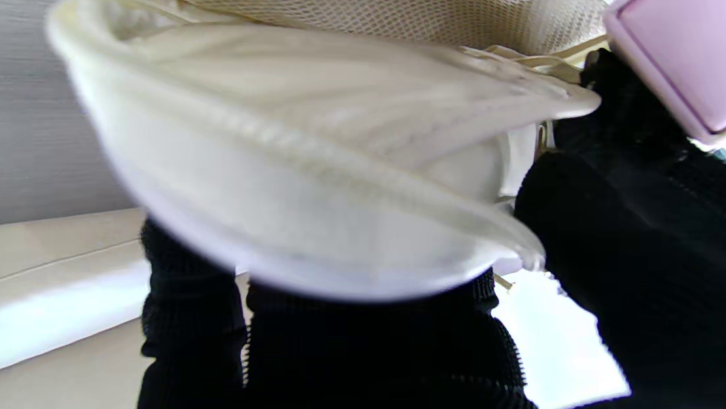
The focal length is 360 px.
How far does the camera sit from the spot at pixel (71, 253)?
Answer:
12.4 inches.
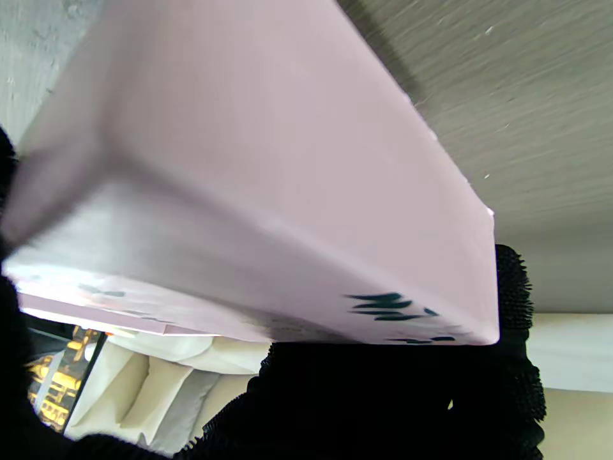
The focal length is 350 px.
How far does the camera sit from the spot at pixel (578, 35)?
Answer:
3.7 inches.
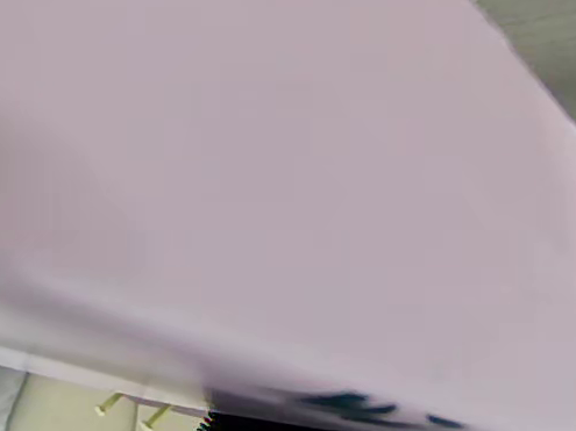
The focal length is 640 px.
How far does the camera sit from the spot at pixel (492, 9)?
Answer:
10.2 inches.
